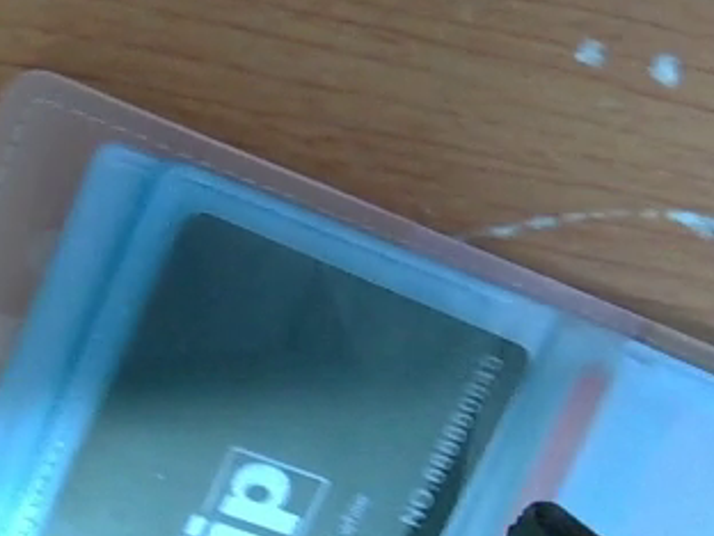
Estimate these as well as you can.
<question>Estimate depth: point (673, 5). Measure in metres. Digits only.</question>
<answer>0.138</answer>
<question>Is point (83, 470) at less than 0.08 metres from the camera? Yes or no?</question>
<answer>no</answer>
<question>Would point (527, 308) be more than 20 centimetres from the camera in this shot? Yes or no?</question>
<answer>no</answer>
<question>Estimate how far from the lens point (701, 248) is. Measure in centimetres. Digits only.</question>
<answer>15.0</answer>
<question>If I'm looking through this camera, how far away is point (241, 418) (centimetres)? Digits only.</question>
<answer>12.1</answer>
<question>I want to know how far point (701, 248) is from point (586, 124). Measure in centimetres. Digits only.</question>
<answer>2.9</answer>
